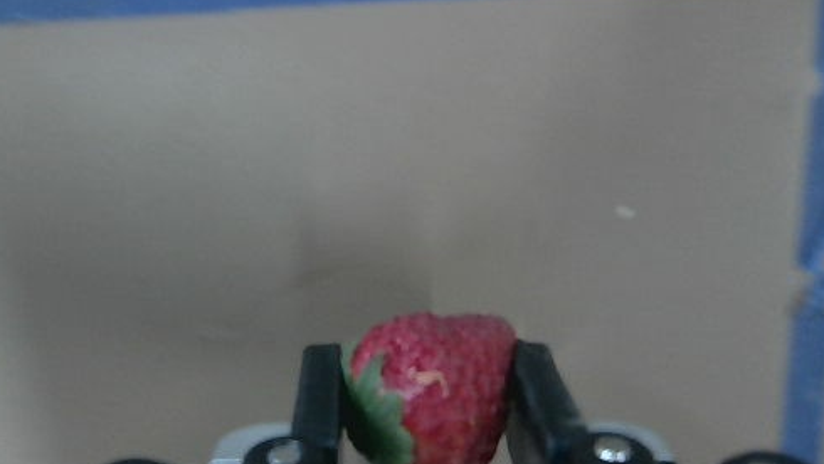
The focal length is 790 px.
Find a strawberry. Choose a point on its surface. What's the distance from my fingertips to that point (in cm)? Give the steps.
Where the fingertips would meet: pixel (426, 394), depth ≈ 15.9 cm
Strawberry: pixel (426, 374), depth ≈ 13.2 cm
Forward = object depth − fingertip depth = 13.2 − 15.9 = -2.7 cm
Right of the fingertips ≈ -0.2 cm
Down from the fingertips ≈ -1.0 cm
Total distance = √(forward² + right² + down²) = √((-2.7)² + (-0.2)² + (-1.0)²) = 2.9 cm
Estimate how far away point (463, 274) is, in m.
0.161
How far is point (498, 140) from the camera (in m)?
0.153
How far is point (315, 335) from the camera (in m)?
0.165
